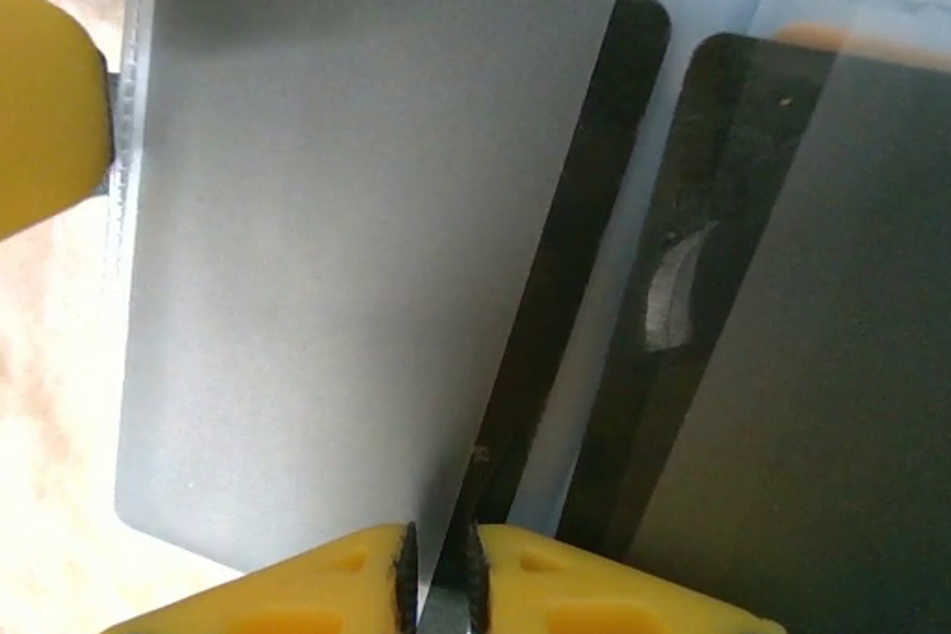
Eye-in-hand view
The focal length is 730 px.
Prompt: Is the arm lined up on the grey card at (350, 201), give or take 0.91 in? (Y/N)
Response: N

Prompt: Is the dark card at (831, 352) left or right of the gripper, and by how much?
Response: 1.3 in to the right

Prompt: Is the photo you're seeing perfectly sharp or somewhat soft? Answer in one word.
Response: Soft

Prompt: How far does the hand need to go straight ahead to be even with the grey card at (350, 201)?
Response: 0.5 in

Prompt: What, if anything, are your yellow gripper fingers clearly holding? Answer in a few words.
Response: Can't tell; tips near flat cards

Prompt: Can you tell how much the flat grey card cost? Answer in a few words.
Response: No, the photo can't show that

